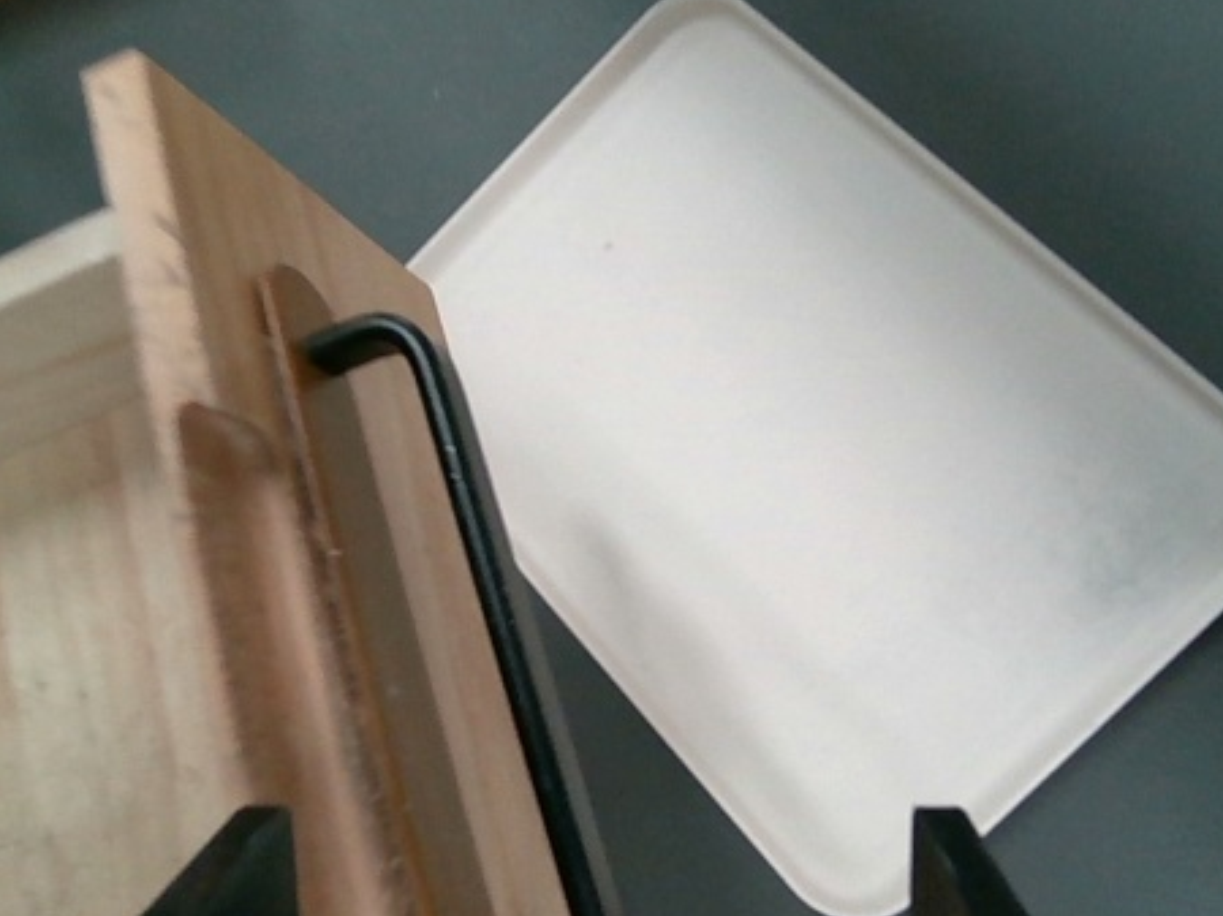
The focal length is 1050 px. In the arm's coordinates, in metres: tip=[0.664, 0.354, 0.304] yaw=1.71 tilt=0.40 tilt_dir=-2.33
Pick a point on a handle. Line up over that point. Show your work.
Handle: at (338, 349)
Going straight down, the gripper lands at: (830, 713)
Gap right in the picture ≈ -0.075 m
Gap up in the picture ≈ 0.093 m
Picture right, in the arm's axes = (cos(yaw), sin(yaw)) = (cos(1.71), sin(1.71)) = (-0.139, 0.990)
Picture up, in the arm's axes = (-sin(yaw), cos(yaw)) = (-0.990, -0.139)
Move = gap right × picture right + gap up × picture up = -0.075 × (-0.139, 0.990) + 0.093 × (-0.990, -0.139) = (-0.082, -0.087) m
Goal = tip + move = (0.664, 0.354) + (-0.082, -0.087) = (0.582, 0.267) m
Length of the move = √((-0.082)² + (-0.087)²) = 0.120 m
Lined up to begin with (within 0.02 m)? 0.120 ≥ 0.02, so no
